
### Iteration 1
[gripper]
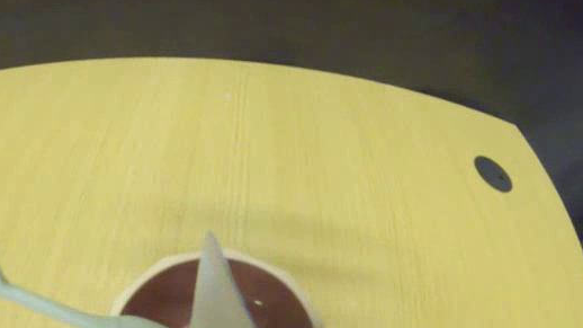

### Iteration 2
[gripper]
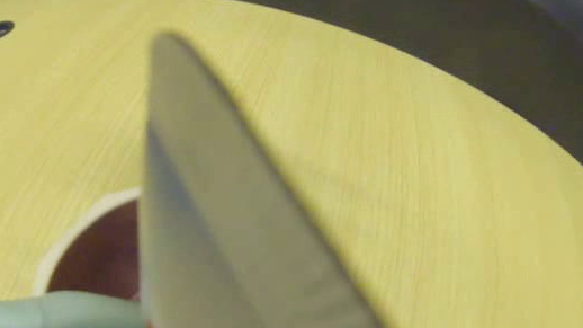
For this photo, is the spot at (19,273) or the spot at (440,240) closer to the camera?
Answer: The spot at (19,273).
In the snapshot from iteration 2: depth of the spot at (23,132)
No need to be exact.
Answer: 0.21 meters.
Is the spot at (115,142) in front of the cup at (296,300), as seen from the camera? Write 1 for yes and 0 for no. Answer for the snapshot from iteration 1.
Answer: 0
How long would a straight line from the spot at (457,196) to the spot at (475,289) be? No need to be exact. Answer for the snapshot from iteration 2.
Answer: 0.08 meters.
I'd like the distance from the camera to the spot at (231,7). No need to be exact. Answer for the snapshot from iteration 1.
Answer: 0.37 meters.
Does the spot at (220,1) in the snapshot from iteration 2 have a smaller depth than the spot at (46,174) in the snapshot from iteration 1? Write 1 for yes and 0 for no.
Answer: 0
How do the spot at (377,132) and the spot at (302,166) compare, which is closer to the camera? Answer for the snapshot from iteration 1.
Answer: The spot at (302,166).
